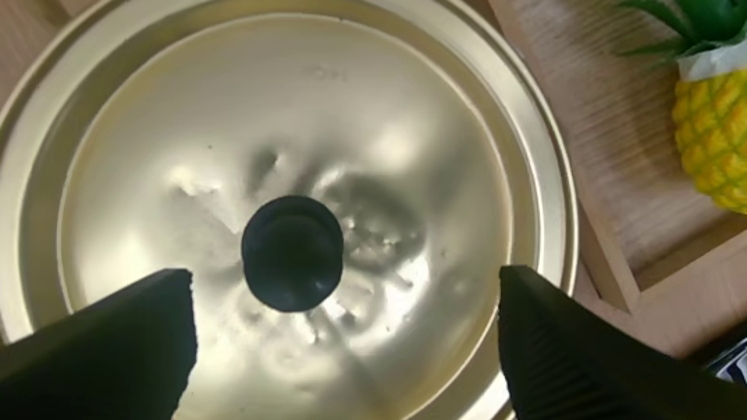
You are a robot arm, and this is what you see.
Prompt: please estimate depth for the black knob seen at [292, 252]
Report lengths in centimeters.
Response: 13.3 cm.

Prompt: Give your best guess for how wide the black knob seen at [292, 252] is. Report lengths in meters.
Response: 0.026 m.

